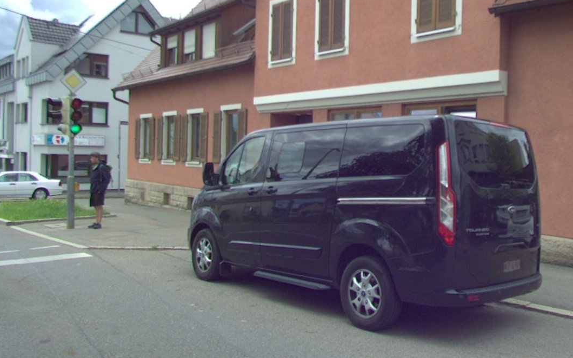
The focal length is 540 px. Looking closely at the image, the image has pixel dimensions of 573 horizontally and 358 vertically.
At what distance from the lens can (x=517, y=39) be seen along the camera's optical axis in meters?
8.33

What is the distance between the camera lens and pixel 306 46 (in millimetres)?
12513

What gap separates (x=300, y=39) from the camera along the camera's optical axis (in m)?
12.7

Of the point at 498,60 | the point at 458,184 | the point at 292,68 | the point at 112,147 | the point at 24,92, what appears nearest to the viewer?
the point at 458,184

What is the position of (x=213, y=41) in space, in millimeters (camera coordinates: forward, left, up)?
(16800, 2190, 4123)

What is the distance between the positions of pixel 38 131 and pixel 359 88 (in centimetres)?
2691

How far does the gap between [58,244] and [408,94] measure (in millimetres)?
7245

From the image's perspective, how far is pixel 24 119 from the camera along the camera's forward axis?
36.3 metres

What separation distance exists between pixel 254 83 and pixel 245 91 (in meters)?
0.56

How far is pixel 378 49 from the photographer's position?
10.6 meters

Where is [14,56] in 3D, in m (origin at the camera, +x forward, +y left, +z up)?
(41.66, 19.69, 8.75)

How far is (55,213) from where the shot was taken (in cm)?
1589

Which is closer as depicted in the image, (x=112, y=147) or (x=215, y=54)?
(x=215, y=54)

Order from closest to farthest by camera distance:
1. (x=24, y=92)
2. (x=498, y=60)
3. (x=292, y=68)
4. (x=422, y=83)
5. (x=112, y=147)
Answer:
(x=498, y=60)
(x=422, y=83)
(x=292, y=68)
(x=112, y=147)
(x=24, y=92)

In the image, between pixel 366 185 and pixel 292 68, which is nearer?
pixel 366 185

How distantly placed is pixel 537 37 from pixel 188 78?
11.8m

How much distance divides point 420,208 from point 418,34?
6.00 metres

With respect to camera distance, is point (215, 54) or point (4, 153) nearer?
point (215, 54)

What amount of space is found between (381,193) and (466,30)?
210 inches

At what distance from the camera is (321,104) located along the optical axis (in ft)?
40.2

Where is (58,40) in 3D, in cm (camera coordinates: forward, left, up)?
(3554, 1426, 856)

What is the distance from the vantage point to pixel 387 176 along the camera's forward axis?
4773 mm

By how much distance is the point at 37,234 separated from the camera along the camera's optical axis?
41.4 feet
